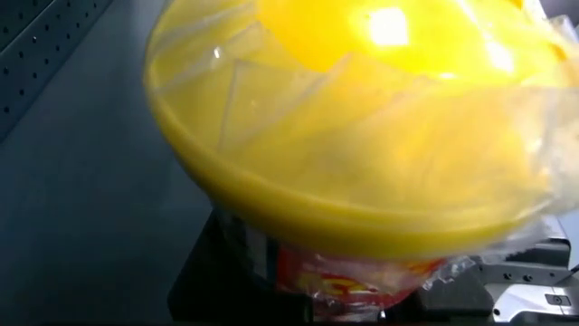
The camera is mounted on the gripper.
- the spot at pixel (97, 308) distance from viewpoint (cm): 19
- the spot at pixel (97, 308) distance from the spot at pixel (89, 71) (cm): 25
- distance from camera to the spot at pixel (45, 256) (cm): 21
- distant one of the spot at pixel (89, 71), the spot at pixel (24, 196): spot at pixel (89, 71)
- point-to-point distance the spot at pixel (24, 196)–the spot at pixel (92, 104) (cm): 11
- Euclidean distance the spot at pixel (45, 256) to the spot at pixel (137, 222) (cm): 6
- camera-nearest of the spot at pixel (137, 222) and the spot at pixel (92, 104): spot at pixel (137, 222)
